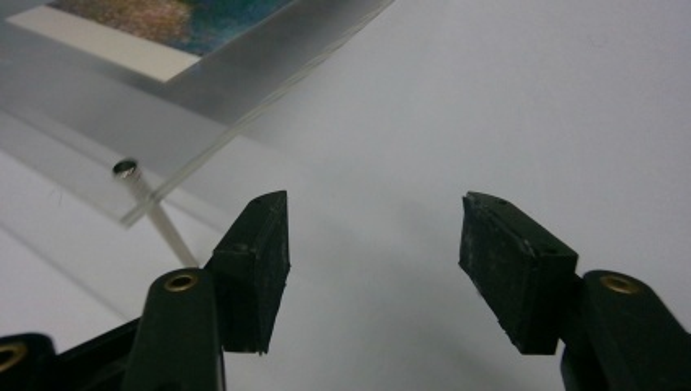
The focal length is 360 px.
am i right that the spot at pixel (367, 228) is further from camera than the spot at pixel (346, 113)
True or false? -> False
I want to know how far the spot at pixel (110, 277) is from the camera. Tell me briefly. -> About 17.0 centimeters from the camera.
Need to know how much deeper the spot at pixel (110, 140) is than the spot at pixel (525, 183). Tell me briefly. -> Roughly 4.6 centimeters farther from the camera.
What's the distance to the spot at pixel (626, 162) from the camera position? Tell me briefly. -> It's roughly 17.7 centimeters from the lens.
What's the depth to the spot at pixel (475, 139)? Tell me briefly. -> Estimated at 19.5 centimeters.
How far off is the spot at pixel (110, 277) from the spot at pixel (110, 140)? Tell me briefly. -> Approximately 9.8 centimeters.
Tell me the distance between the spot at pixel (626, 162) and the spot at pixel (475, 139). Tell me briefly. -> Straight line: 7.4 centimeters.
